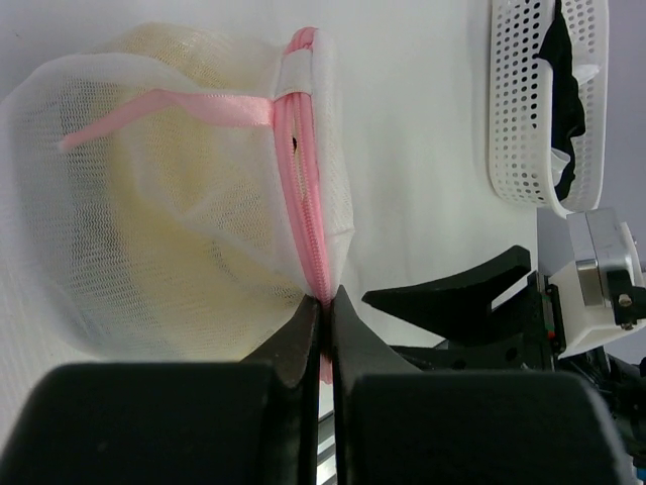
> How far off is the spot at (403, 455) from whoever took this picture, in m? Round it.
Roughly 0.03 metres.
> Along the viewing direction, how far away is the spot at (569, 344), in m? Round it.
Roughly 0.22 metres.
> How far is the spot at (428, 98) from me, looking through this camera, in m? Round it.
Roughly 0.43 metres.
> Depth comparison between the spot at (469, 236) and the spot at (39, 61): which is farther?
The spot at (469, 236).
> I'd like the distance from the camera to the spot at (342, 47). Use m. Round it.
Roughly 0.34 metres.
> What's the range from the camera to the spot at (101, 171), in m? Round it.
Roughly 0.20 metres.
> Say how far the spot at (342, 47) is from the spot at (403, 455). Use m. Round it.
Roughly 0.37 metres.
